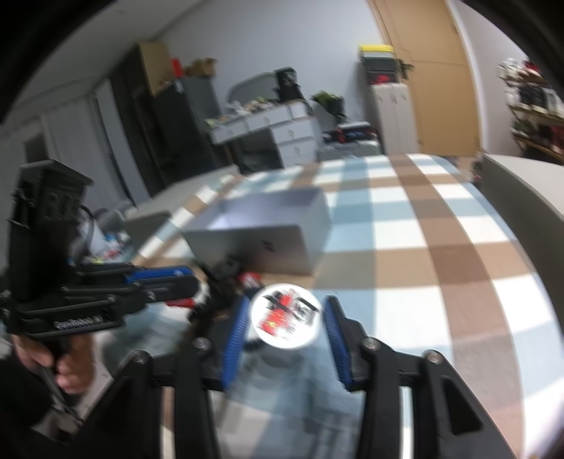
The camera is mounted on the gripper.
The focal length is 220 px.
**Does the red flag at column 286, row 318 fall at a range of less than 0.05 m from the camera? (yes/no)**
No

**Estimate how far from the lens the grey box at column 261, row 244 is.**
0.229 m

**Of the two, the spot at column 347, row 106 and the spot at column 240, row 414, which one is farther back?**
The spot at column 347, row 106

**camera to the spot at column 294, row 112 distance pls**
1.525 m

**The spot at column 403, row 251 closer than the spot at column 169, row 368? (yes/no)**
No

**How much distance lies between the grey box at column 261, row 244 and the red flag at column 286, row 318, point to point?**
0.123 m

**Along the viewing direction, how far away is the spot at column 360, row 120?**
1.508 m

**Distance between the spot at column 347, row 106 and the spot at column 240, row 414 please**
2.239 m

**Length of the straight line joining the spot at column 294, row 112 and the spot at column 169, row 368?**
1.842 m

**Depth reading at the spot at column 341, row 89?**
1.628 m

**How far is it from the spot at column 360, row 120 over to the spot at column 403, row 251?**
1.716 m

